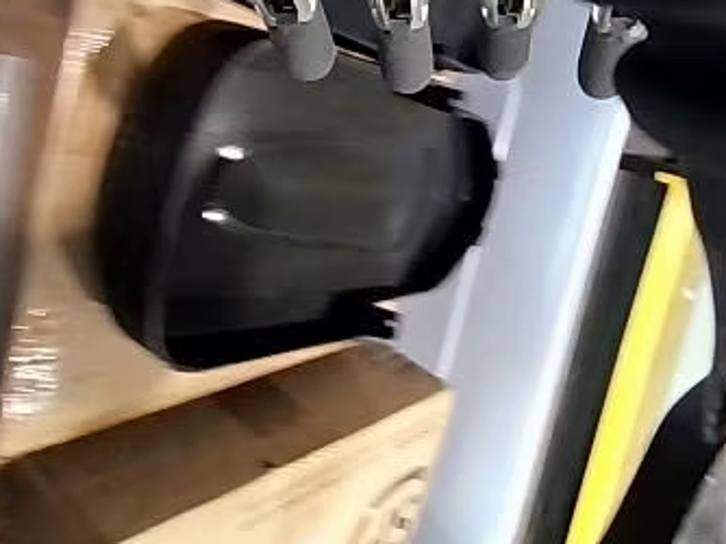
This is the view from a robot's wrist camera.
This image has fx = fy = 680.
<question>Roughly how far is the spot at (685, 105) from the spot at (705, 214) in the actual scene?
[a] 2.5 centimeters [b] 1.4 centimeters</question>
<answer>[b]</answer>
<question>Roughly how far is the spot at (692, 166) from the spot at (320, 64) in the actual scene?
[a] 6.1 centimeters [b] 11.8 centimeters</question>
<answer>[b]</answer>
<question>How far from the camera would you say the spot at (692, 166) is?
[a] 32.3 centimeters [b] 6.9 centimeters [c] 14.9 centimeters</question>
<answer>[b]</answer>
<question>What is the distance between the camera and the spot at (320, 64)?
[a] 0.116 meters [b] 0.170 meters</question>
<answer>[b]</answer>
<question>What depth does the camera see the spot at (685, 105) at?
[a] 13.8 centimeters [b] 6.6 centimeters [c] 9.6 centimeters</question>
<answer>[b]</answer>
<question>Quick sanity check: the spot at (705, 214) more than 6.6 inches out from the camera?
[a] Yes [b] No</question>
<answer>[b]</answer>
